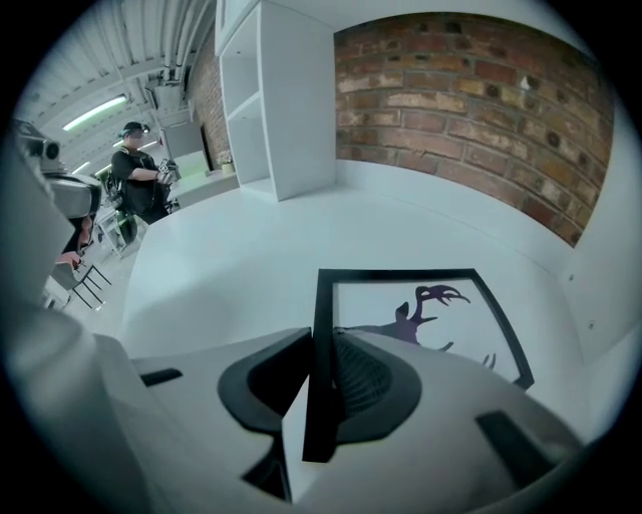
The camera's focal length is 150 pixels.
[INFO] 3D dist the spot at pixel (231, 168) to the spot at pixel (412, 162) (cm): 132
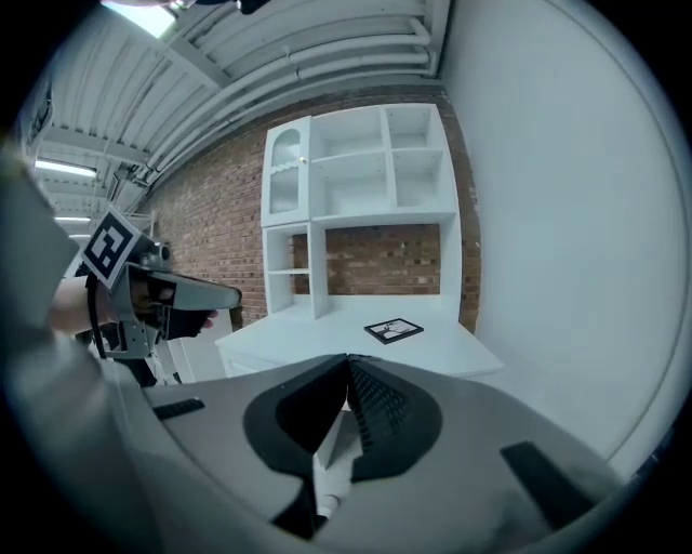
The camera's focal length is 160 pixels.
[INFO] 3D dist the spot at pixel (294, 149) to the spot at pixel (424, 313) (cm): 115
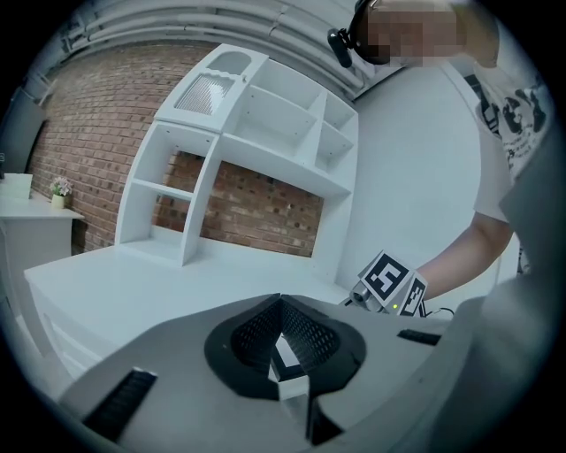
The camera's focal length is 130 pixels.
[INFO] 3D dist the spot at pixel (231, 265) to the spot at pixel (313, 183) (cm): 59
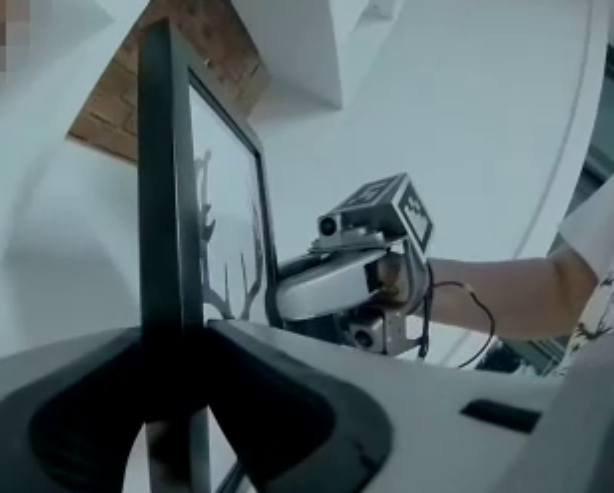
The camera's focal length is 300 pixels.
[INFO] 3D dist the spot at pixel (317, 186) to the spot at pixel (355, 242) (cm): 58
